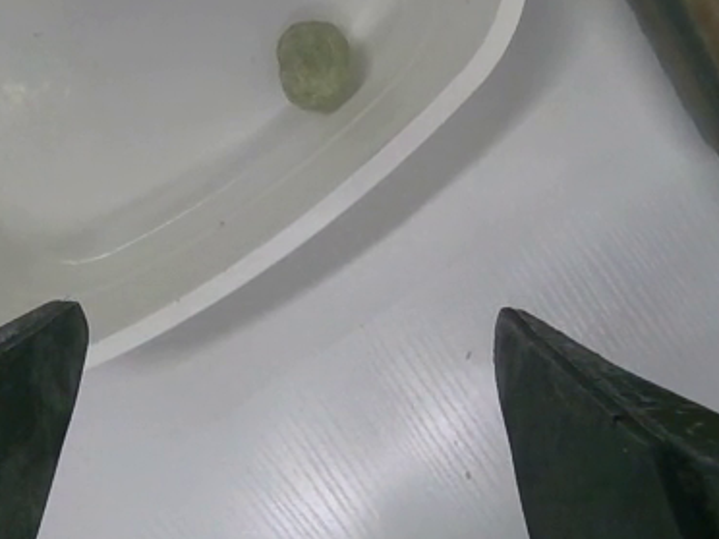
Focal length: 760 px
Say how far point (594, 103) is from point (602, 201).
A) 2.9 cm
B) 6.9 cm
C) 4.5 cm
C
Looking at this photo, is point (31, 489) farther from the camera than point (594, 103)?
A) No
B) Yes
A
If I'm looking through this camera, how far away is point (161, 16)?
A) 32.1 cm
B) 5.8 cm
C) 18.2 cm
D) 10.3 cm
A
